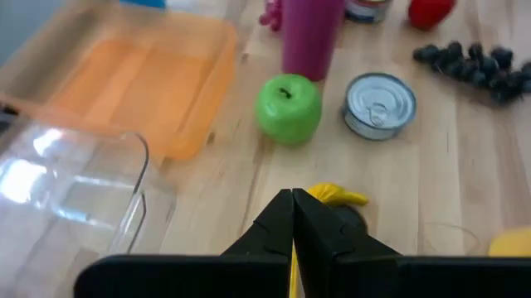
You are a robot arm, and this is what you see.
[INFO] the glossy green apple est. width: 0.072 m
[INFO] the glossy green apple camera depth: 0.286 m
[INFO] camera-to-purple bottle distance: 0.307 m
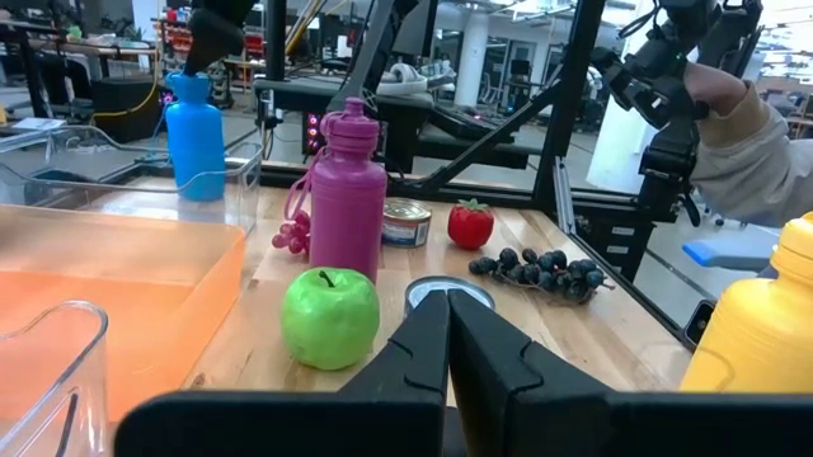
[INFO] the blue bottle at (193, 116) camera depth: 0.514 m
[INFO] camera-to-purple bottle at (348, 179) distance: 0.382 m
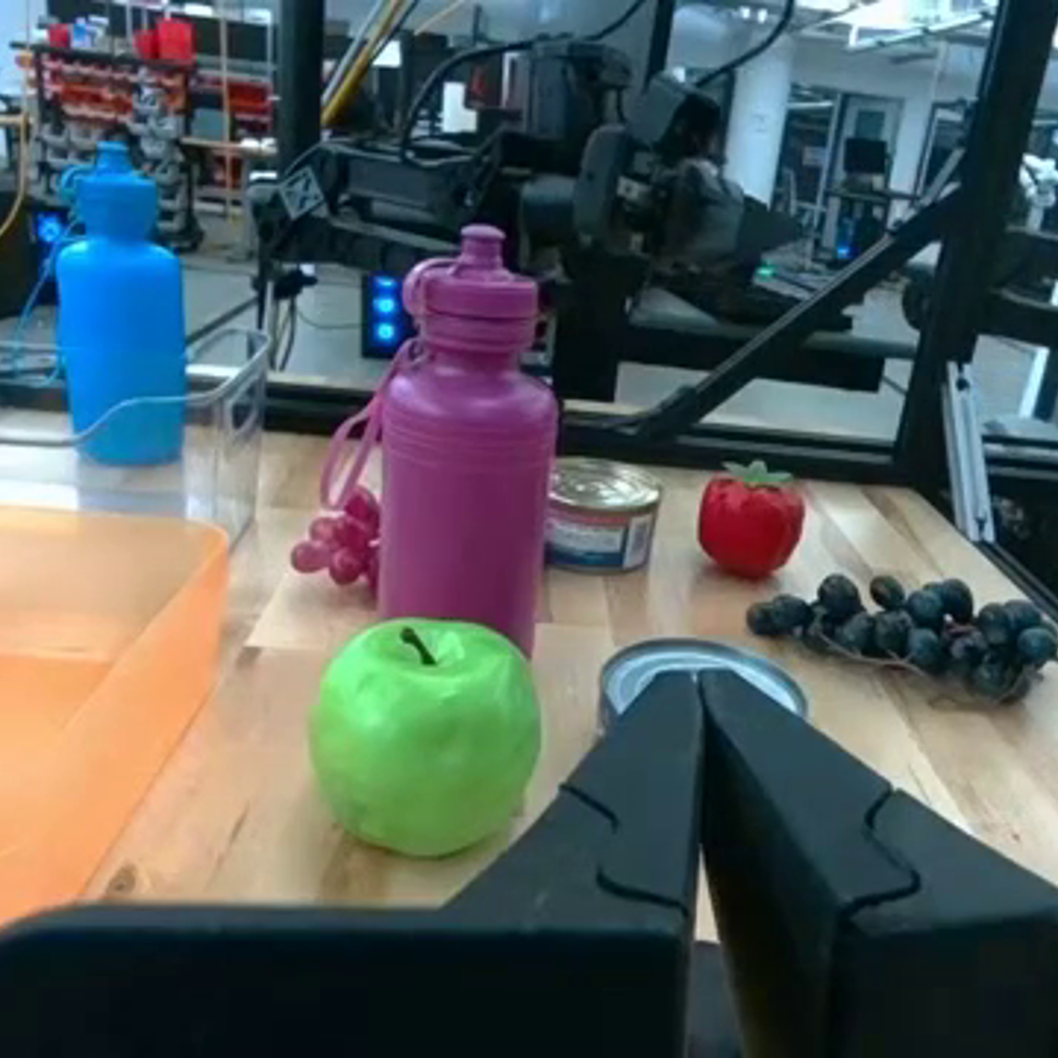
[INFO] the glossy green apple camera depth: 0.298 m
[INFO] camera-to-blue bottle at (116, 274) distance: 0.561 m
